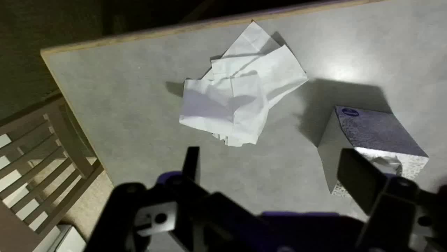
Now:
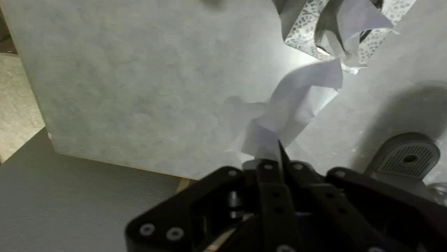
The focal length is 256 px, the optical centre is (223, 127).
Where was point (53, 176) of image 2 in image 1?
out of view
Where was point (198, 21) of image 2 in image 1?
[251, 161]
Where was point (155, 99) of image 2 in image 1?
hidden
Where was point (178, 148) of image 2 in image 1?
hidden
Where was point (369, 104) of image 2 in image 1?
hidden
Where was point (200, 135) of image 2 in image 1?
hidden
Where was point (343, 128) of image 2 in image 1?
hidden
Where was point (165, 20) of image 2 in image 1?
[226, 164]
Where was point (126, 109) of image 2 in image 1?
hidden
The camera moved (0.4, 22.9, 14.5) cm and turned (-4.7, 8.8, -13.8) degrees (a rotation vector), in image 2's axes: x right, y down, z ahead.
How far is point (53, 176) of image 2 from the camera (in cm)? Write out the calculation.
Same point in image 1: out of view, so can't triangulate
Depth ≈ 86.7 cm
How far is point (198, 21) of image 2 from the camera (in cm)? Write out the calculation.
Same point in image 1: (251, 161)
Lens distortion: small
Corrected for the turn = (251, 161) rotated by (4.7, -8.8, 13.8) degrees = (206, 141)
Shift in y = 141 - 21 = 120 px
Pixels from centre = 141 - 127 = 14 px
Depth = (focal length · move down - pixels from centre · move ahead) / shift = (256 · 22.9 - 14 · 14.5) / 120 = (5862.4 - 203) / 120 = 5659.4 / 120 = 47.2 cm
